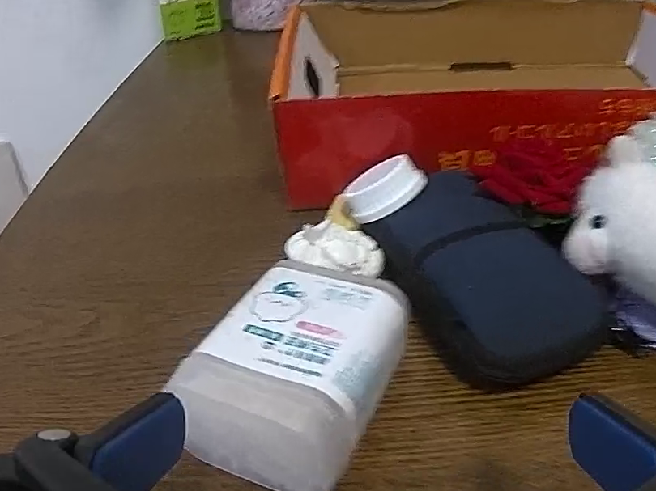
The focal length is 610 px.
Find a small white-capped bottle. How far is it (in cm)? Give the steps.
Position in the image: (384, 189)
Edge pixels: (350, 214), (415, 165)
Size in pixels = √((415 - 350)² + (214 - 165)²) = 81 px
True size ≈ 4.1 cm
Depth = focal length × true size / size in pixels = 610 × 4.1 / 81 = 30.9 cm
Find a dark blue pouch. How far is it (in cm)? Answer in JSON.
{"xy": [489, 290], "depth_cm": 24.8}
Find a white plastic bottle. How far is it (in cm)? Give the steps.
Position in the image: (295, 363)
Edge pixels: (210, 331), (375, 410)
Size in pixels = √((375 - 210)² + (410 - 331)²) = 183 px
True size ≈ 6.6 cm
Depth = focal length × true size / size in pixels = 610 × 6.6 / 183 = 22.0 cm
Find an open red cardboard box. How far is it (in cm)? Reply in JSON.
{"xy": [526, 127], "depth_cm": 32.7}
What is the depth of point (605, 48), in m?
0.529
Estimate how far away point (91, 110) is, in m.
0.850
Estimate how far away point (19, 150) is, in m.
0.884
